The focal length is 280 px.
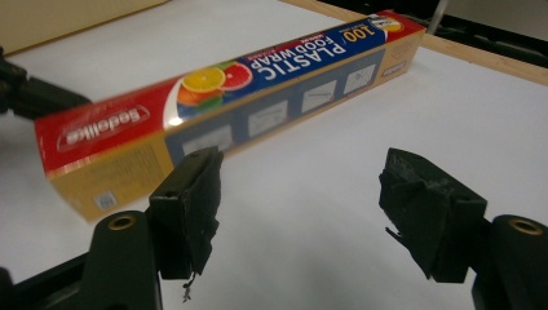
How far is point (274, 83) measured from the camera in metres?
0.205

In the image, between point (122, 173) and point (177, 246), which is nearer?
point (177, 246)

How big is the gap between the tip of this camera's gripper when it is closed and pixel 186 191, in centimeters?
5.1

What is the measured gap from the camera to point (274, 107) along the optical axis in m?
0.220

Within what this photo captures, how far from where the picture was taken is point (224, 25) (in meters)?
0.388

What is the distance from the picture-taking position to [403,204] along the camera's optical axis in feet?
0.283

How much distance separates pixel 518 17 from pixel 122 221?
1473 millimetres

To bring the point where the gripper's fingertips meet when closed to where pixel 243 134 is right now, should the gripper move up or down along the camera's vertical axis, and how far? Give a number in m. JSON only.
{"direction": "up", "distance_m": 0.022}

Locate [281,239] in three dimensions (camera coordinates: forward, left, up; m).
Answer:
(0.182, -0.005, -0.055)

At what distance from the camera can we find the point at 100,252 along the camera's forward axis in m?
0.058

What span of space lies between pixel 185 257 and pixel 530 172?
0.921 feet

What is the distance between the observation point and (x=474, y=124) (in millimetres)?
266

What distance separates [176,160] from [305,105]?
11.7 centimetres

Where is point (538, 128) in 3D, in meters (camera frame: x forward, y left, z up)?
(0.266, -0.252, 0.025)

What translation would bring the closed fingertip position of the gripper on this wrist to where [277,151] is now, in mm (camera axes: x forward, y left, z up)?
(120, 6, 9)

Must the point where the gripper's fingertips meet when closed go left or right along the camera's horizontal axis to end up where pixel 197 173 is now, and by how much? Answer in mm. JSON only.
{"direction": "left", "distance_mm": 31}

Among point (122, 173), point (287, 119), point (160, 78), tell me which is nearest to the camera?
point (122, 173)

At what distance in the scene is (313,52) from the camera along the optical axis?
23.3 cm

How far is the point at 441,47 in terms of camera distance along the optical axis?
1.315 feet

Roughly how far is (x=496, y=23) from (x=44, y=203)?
146.8cm

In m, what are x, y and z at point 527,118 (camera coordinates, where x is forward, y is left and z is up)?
(0.276, -0.252, 0.036)

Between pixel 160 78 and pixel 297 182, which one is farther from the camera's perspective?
pixel 160 78

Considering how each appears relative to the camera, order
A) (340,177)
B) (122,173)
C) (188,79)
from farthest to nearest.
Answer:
(340,177) > (188,79) > (122,173)

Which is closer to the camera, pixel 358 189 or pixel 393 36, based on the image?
pixel 358 189

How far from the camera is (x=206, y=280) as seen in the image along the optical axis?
163 millimetres

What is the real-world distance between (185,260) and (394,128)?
9.22 inches

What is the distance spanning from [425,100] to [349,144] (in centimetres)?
11.3
